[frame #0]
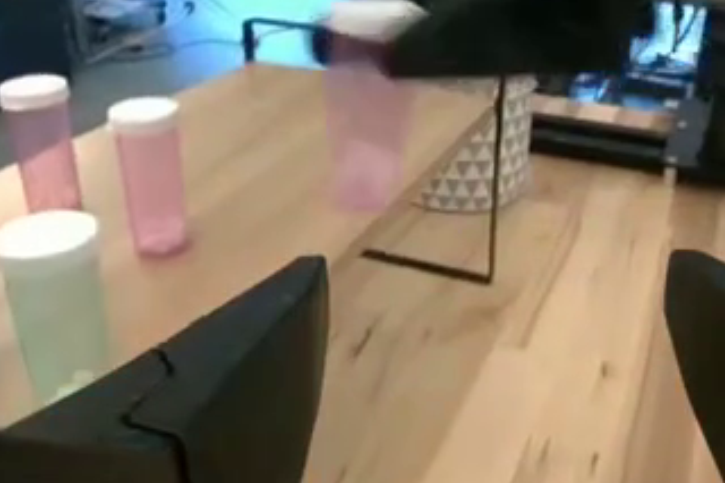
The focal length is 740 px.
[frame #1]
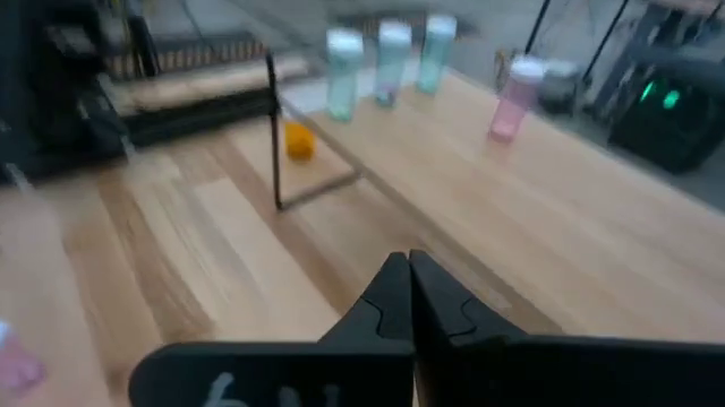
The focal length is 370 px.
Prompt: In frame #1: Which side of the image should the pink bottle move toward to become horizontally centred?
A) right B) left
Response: B)

